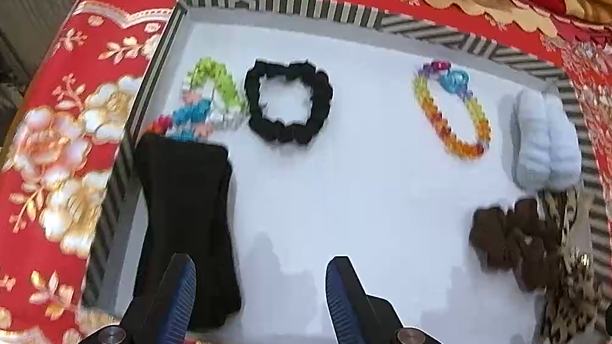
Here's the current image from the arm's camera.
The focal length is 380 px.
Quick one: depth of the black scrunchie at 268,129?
229 mm
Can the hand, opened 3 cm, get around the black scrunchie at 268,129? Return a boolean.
false
